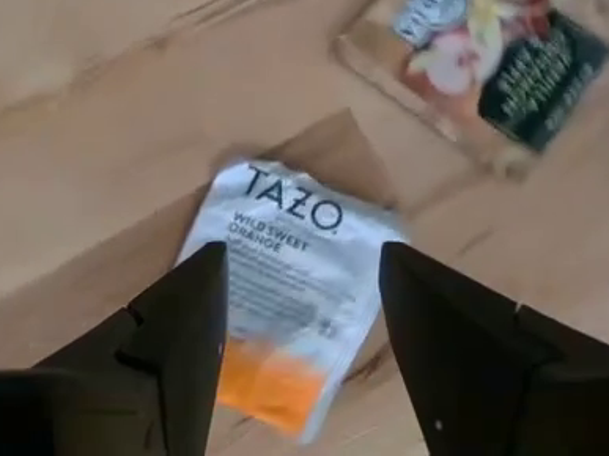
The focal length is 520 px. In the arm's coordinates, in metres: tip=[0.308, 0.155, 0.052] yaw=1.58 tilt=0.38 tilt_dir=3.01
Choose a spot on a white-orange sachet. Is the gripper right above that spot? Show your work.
White-orange sachet: pixel (287, 268)
Going straight down, the gripper lands at: (288, 235)
Error right in the image ≈ -0.001 m
Error up in the image ≈ -0.010 m
Image right, in the arm's axes = (cos(yaw), sin(yaw)) = (cos(1.58), sin(1.58)) = (-0.009, 1.000)
Image up, in the arm's axes = (-sin(yaw), cos(yaw)) = (-1.000, -0.009)
Move = error right * image right + error up * image up = -0.001 * (-0.009, 1.000) + (-0.010) * (-1.000, -0.009) = (0.010, -0.001) m
Target = tip + move = (0.308, 0.155) + (0.010, -0.001) = (0.318, 0.154) m
Distance to move = sqrt(0.010^2 + (-0.001)^2) = 0.010 m
Lined up (within 0.02 m)? 0.010 < 0.02, so yes
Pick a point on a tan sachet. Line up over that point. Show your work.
Tan sachet: pixel (483, 40)
Going straight down, the gripper lands at: (288, 235)
Error right in the image ≈ 0.066 m
Error up in the image ≈ 0.065 m
Image right, in the arm's axes = (cos(yaw), sin(yaw)) = (cos(1.58), sin(1.58)) = (-0.009, 1.000)
Image up, in the arm's axes = (-sin(yaw), cos(yaw)) = (-1.000, -0.009)
Move = error right * image right + error up * image up = 0.066 * (-0.009, 1.000) + 0.065 * (-1.000, -0.009) = (-0.066, 0.065) m
Target = tip + move = (0.308, 0.155) + (-0.066, 0.065) = (0.242, 0.220) m
Distance to move = sqrt((-0.066)^2 + 0.065^2) = 0.093 m
Lined up already (within 0.02 m)? 0.093 >= 0.02, so no
